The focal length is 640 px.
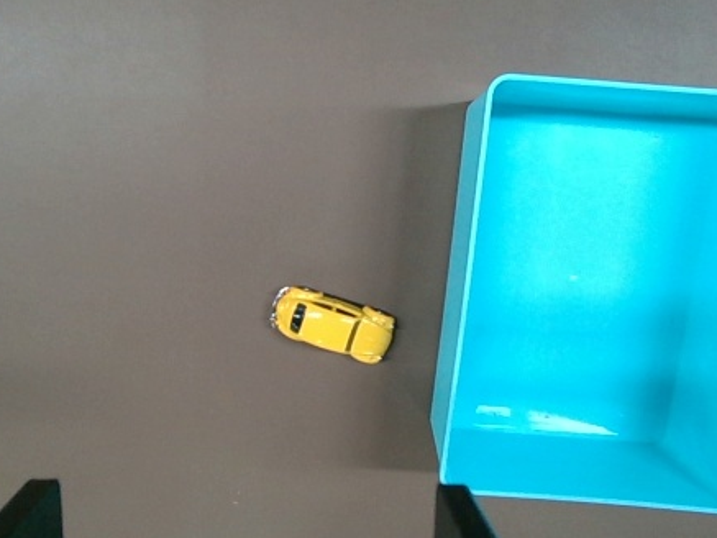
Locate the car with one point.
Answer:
[333, 328]

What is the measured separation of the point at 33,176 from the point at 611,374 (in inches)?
21.74

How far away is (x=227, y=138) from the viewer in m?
0.544

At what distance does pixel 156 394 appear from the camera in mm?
582

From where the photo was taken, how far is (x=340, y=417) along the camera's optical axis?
598 mm

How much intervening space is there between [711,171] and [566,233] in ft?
0.433

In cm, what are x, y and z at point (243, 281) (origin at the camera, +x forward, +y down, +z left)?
(56.8, 1.1, 10.4)

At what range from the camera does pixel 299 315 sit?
0.547 m

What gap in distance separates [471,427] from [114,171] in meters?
0.402

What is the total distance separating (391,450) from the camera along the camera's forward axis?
1.993ft

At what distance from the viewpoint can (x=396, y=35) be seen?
1.766ft

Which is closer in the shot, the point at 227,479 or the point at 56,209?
the point at 56,209

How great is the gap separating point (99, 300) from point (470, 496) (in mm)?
496

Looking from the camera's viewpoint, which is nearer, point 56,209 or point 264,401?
point 56,209

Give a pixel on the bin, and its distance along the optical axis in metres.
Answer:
(456, 279), 0.508 metres

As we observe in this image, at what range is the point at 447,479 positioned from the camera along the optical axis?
0.515 metres

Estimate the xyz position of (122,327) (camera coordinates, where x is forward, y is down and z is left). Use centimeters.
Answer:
(56.8, 5.4, 21.8)

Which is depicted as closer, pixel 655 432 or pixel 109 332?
pixel 109 332

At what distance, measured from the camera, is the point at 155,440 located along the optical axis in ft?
1.936
